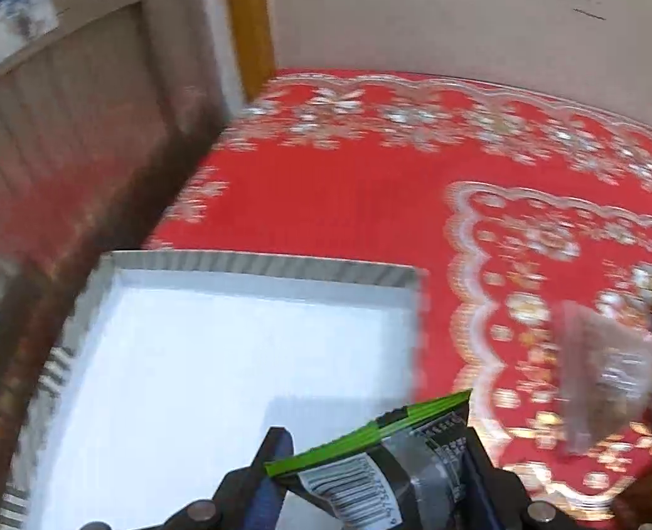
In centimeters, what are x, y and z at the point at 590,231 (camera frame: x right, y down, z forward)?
(22.7, -3.9, 27.9)

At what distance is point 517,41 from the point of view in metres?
0.448

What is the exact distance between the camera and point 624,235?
0.276 metres

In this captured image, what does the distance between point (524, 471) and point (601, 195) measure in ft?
0.972

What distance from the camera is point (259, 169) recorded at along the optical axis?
36.3 cm

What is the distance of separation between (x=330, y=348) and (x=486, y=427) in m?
0.101

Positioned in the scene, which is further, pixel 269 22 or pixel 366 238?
pixel 269 22

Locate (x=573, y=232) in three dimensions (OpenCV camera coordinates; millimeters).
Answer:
(207, -36, 279)

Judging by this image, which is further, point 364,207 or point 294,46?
point 294,46

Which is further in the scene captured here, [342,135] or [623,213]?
[342,135]

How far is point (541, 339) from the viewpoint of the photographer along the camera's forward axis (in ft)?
0.701

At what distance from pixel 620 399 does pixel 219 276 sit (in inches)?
9.98

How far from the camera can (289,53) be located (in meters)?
0.544

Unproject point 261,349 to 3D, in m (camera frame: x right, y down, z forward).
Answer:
(-0.039, 0.050, 0.226)

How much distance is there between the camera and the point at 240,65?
0.478 meters

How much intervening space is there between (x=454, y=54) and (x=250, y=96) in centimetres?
30.0

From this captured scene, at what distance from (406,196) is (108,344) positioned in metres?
0.259

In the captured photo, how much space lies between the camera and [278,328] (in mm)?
235

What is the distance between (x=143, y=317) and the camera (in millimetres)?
252

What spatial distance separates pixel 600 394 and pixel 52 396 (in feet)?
1.065

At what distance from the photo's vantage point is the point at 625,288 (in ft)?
0.773

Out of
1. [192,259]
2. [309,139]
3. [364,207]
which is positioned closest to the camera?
[192,259]

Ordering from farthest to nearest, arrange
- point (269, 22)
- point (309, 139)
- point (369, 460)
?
point (269, 22) → point (309, 139) → point (369, 460)
